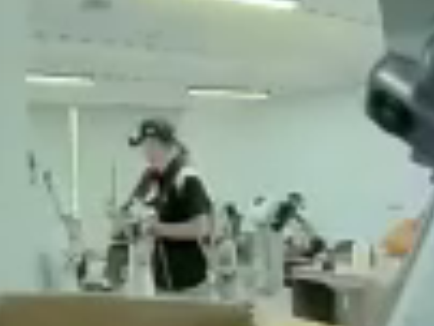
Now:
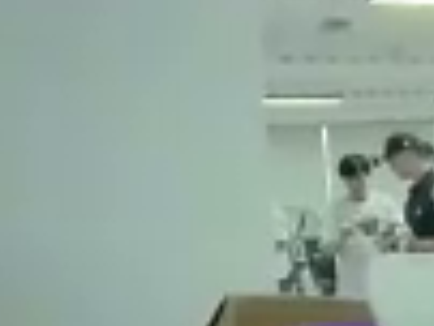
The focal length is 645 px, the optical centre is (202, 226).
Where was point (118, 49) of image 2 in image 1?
out of view
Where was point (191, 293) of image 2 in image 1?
out of view
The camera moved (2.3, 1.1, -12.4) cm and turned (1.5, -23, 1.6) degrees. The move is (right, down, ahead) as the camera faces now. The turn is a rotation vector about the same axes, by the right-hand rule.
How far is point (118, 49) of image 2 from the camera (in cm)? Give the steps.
Match in image 1: out of view, so can't triangulate
Depth by eye ≈ 147.1 cm
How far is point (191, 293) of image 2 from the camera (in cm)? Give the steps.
Match in image 1: out of view, so can't triangulate
Depth by eye ≈ 154.8 cm
